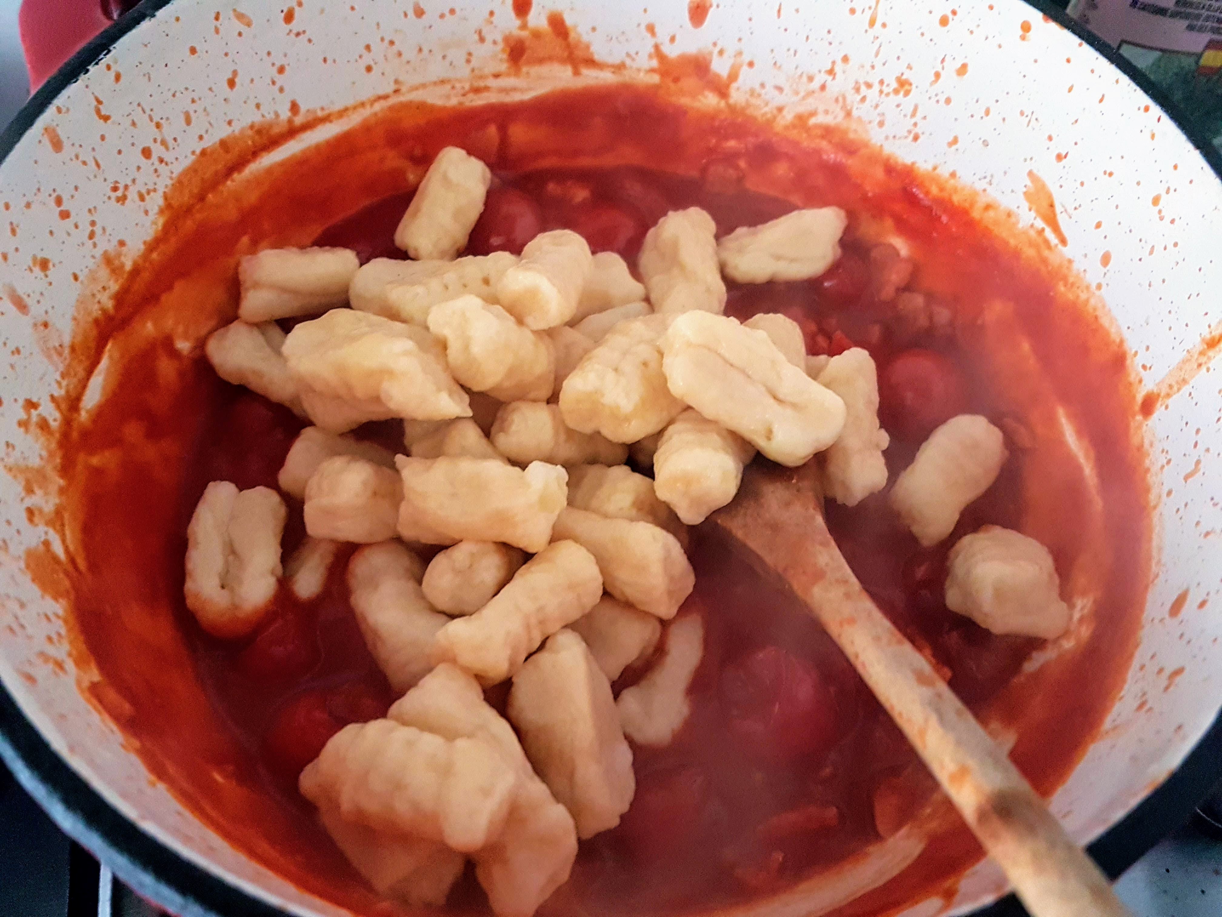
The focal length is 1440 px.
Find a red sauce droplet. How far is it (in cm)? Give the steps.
Position in the image: (1044, 206)
Edge pixels: (1028, 172), (1064, 245)
Span in the image = √((1064 − 1028)² + (245 − 172)²) = 81 px
Physical span ≈ 2.0 cm
Depth = focal length × physical span ÷ span in the image = 1440 × 2.0 ÷ 81 = 35.6 cm
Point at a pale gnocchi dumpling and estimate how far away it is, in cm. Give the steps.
Position in the image: (413, 783)
Edge pixels: (308, 766), (511, 802)
Span in the image = √((511 − 308)² + (802 − 766)²) = 206 px
Physical span ≈ 3.7 cm
Depth = focal length × physical span ÷ span in the image = 1440 × 3.7 ÷ 206 = 25.9 cm
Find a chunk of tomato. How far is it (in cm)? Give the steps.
Position in the image: (779, 706)
Edge pixels: (727, 666), (830, 748)
Span in the image = √((830 − 727)² + (748 − 666)²) = 132 px
Physical span ≈ 2.7 cm
Depth = focal length × physical span ÷ span in the image = 1440 × 2.7 ÷ 132 = 29.5 cm
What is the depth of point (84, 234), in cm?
31.0
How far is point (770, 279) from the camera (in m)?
0.361
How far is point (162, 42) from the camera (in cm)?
31.5
